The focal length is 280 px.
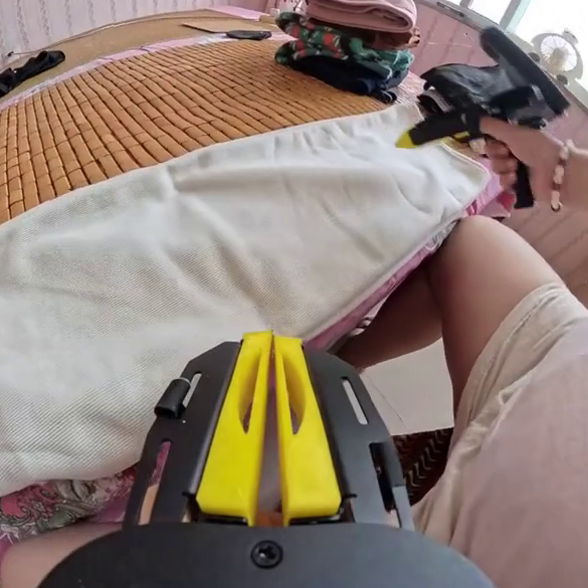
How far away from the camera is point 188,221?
252 mm

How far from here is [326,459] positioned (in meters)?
0.066

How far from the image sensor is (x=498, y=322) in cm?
26.9

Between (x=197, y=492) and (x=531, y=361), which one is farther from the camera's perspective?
(x=531, y=361)

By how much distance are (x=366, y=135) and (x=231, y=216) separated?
0.289 meters

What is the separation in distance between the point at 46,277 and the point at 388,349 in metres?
0.579

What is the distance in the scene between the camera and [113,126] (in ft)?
1.229

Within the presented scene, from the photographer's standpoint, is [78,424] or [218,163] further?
[218,163]

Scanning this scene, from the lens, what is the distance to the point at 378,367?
83.4cm

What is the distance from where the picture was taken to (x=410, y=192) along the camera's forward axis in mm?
360

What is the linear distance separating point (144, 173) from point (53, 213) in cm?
10.4

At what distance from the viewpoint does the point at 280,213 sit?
11.08 inches

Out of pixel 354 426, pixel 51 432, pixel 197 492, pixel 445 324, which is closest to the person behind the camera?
pixel 197 492

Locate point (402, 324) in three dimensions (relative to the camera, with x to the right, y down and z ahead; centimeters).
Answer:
(20.7, 5.3, 51.6)

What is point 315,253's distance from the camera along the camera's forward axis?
268 millimetres

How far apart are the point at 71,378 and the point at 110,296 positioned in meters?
0.074

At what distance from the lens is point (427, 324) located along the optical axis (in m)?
0.482

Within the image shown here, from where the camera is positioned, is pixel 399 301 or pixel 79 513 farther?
pixel 399 301

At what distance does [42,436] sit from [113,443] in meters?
0.052

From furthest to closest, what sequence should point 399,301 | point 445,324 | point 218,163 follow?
1. point 399,301
2. point 445,324
3. point 218,163

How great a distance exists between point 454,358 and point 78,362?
401 millimetres

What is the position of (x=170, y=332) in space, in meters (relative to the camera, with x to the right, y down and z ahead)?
(-0.094, 0.028, 0.201)

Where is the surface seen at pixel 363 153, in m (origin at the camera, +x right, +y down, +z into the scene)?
(0.099, -0.202, 0.377)
